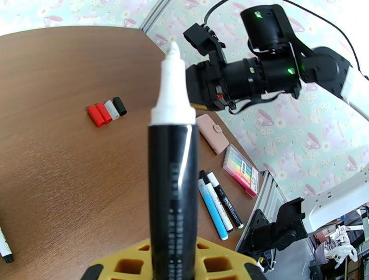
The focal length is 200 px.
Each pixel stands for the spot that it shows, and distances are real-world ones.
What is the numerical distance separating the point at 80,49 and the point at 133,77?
0.513 ft

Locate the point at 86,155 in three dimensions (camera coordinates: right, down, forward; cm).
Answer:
(-13.4, 1.3, 27.1)

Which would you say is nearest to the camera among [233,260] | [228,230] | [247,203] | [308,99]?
[233,260]

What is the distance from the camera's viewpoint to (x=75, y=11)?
400mm

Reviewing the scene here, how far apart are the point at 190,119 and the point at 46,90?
333 millimetres

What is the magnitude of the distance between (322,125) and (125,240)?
2.034 feet

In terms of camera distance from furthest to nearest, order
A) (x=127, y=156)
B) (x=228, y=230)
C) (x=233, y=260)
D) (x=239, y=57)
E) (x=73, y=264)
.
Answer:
(x=239, y=57), (x=228, y=230), (x=127, y=156), (x=73, y=264), (x=233, y=260)

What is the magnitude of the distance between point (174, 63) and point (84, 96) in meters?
0.317

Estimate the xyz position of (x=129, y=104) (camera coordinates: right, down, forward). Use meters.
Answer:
(-0.094, -0.084, 0.384)

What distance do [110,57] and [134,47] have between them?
4.86 inches

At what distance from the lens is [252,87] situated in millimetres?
235

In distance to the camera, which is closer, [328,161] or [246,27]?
[246,27]

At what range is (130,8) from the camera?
545 millimetres

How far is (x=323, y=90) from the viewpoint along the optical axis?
1.445 feet

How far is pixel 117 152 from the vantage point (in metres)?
0.307

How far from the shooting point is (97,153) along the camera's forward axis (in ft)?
0.933

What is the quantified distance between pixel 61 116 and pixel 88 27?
35.8 cm

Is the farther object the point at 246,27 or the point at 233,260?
the point at 246,27

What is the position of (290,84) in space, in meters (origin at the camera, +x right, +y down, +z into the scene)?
(0.153, -0.083, 0.215)

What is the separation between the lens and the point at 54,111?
26.9 centimetres

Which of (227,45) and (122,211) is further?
(227,45)

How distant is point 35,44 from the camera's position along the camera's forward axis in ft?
0.982

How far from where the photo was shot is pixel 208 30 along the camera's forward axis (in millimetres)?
267
